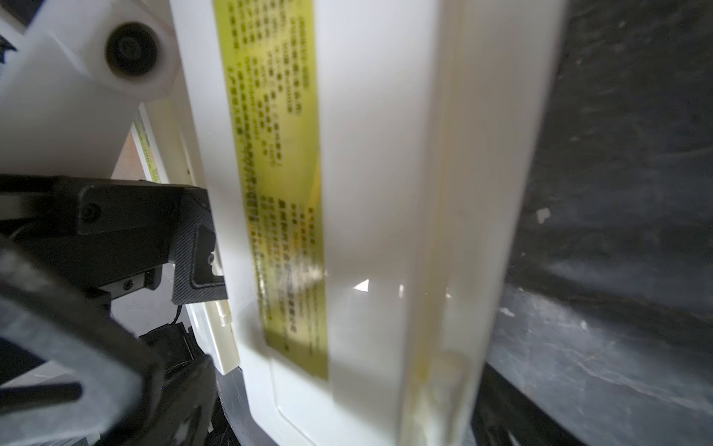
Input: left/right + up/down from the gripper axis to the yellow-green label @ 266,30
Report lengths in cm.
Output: left by 1.9 cm; up by 9.9 cm
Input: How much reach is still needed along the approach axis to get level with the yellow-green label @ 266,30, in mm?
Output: 7 mm
